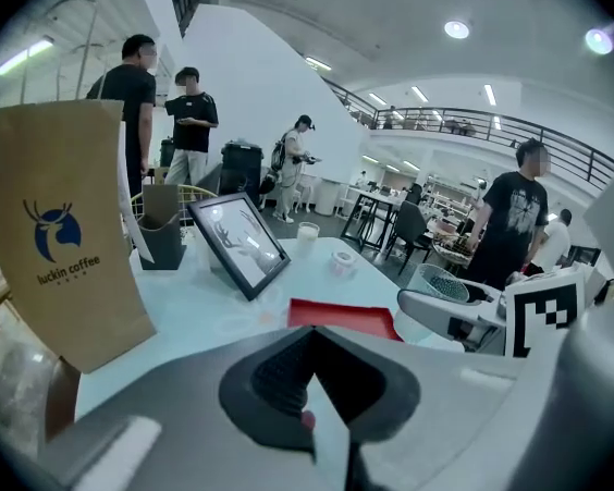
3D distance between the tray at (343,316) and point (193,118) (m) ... 2.015
